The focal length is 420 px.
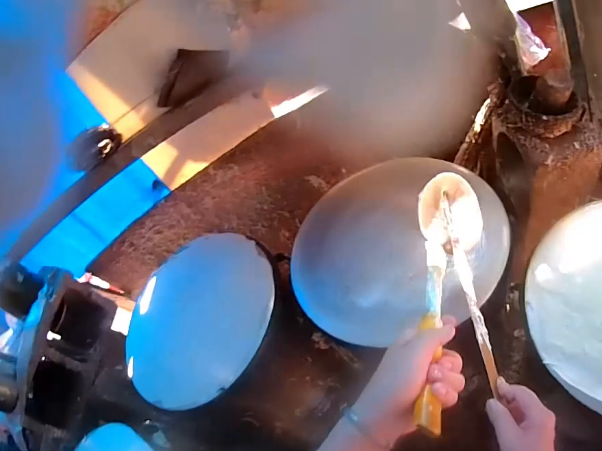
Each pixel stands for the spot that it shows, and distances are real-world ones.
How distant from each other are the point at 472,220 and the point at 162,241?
2.667ft

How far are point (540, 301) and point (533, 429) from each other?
229 millimetres

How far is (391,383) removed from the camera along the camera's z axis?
0.323 m

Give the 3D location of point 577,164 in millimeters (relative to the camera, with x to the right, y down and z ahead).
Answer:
(546, -146, 716)

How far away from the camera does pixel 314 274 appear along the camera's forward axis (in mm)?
714

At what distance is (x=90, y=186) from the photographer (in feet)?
2.743

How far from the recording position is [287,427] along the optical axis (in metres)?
0.798

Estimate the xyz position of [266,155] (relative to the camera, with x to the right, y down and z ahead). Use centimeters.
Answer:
(-8.3, -16.2, 97.3)

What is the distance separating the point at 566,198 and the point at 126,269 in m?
1.095

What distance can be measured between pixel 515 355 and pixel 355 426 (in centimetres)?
77.1

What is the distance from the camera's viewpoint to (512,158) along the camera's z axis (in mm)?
909

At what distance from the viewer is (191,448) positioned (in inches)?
29.33

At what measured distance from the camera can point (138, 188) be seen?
0.971 metres

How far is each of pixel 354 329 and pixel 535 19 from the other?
0.821m

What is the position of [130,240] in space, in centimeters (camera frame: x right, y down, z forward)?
(-44.9, 2.4, 104.3)

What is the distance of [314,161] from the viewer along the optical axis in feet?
3.317

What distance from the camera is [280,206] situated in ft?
3.596
